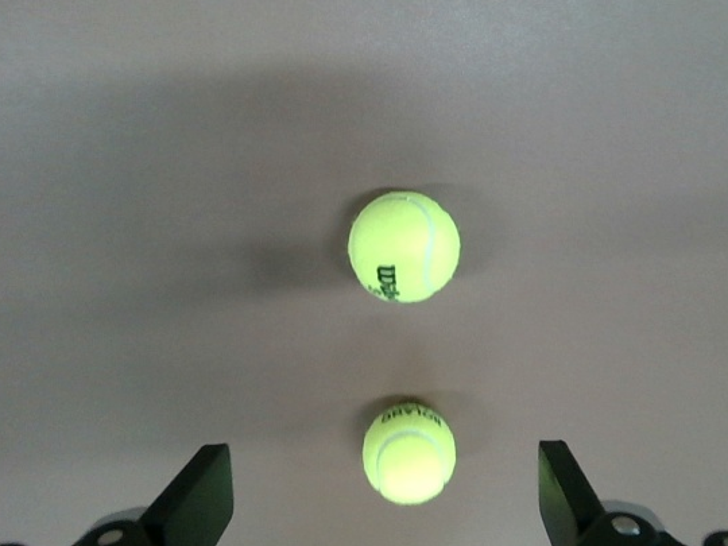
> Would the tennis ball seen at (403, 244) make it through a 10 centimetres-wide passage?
Yes.
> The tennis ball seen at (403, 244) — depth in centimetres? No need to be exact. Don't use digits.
Twenty-nine centimetres.
